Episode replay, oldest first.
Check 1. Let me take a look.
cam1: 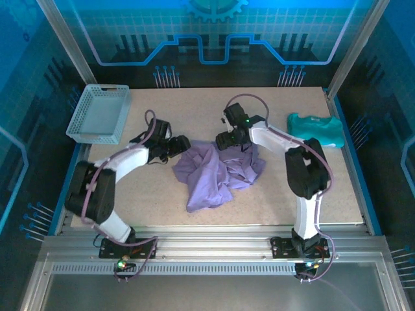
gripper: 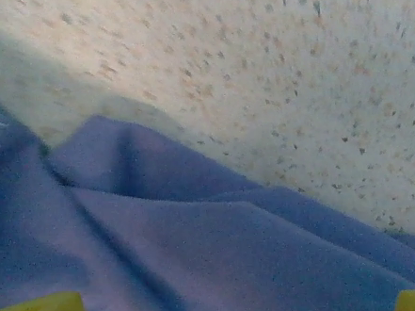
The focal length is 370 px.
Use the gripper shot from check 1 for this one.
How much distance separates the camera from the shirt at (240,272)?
10.8 centimeters
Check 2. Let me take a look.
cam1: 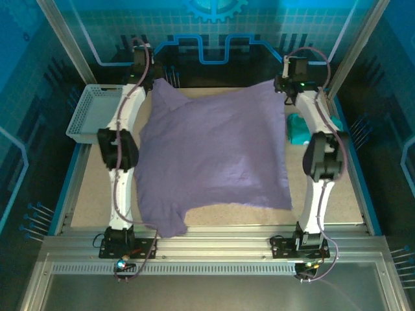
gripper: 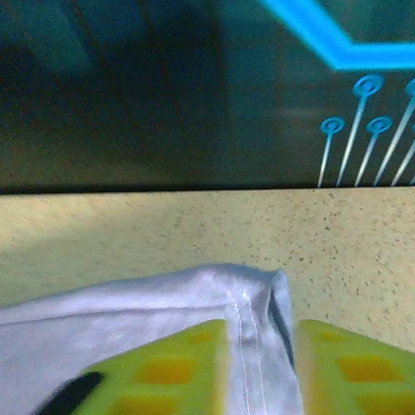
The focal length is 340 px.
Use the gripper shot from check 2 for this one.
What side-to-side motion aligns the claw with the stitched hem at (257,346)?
Left 0.3 centimeters
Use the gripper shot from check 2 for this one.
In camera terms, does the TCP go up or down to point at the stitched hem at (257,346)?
Down
